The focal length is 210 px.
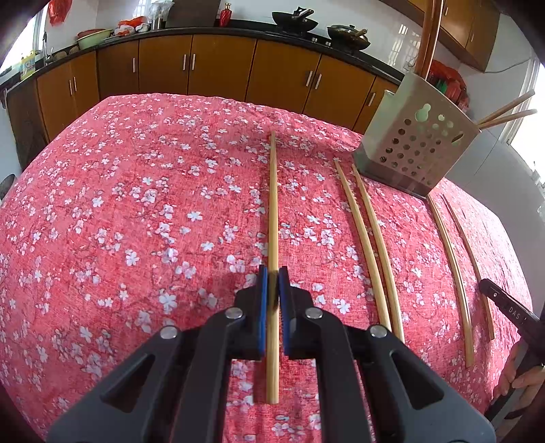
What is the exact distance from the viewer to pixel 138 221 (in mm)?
127

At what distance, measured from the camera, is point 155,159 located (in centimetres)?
16.9

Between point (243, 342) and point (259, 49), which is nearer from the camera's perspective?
point (243, 342)

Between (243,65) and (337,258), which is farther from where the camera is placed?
(243,65)

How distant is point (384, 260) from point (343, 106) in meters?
1.297

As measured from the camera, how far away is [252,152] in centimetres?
20.6

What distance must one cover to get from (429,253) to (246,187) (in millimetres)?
200

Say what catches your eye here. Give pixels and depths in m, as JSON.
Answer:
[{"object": "red floral tablecloth", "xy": [136, 222], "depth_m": 0.126}, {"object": "perforated metal utensil holder", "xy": [417, 143], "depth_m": 0.184}, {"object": "single bamboo chopstick", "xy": [273, 211], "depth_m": 0.157}]

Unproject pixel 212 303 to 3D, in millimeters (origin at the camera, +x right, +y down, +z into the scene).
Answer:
(-33, 46, 108)

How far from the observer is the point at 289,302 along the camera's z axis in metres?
0.088

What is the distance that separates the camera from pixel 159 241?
12.3 centimetres

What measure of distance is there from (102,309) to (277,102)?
1.320 metres

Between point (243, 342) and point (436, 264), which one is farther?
point (436, 264)

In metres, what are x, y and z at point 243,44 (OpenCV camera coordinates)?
(-0.153, -0.973, 0.826)

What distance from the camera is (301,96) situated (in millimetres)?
1097

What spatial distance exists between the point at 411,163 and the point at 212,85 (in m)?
1.224

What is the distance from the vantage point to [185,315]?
9.9 centimetres

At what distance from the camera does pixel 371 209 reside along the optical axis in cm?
18.5
